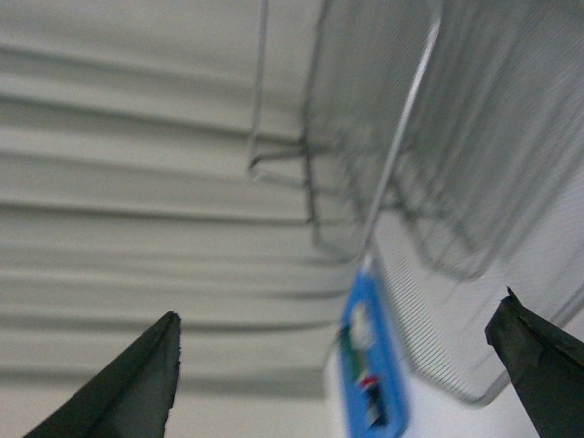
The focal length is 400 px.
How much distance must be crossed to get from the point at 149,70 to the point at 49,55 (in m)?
0.13

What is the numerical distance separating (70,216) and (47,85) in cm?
22.9

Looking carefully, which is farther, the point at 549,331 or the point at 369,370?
the point at 369,370

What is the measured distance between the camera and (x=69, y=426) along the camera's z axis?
0.06 metres

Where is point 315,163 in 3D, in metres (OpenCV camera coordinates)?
(0.031, -0.075, 0.534)

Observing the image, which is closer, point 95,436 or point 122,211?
point 95,436

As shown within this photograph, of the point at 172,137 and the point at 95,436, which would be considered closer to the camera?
the point at 95,436

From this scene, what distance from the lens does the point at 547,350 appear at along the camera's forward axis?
80 mm

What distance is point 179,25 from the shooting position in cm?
52.9

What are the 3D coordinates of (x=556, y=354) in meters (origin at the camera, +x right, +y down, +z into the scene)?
(0.053, 0.027, 0.078)

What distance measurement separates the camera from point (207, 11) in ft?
1.71

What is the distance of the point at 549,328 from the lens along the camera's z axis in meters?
0.09

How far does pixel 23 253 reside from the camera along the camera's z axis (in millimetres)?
727

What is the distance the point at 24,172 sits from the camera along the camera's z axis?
632 millimetres

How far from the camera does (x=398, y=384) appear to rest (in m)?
0.60

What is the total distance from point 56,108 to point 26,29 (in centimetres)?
10.7

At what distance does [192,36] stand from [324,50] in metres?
0.18
